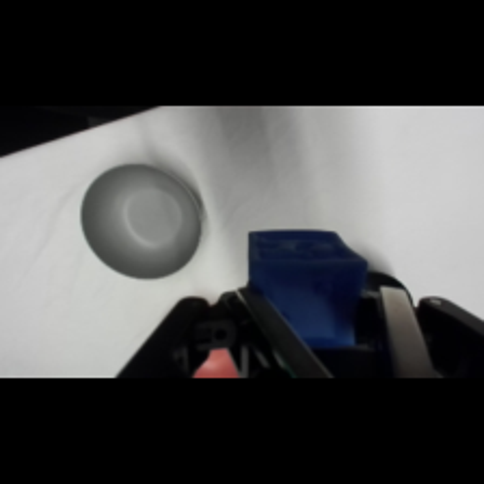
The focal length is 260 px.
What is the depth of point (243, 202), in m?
0.436
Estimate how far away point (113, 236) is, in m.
0.424
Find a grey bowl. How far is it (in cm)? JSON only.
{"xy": [141, 223], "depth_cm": 43.8}
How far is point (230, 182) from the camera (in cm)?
42.7
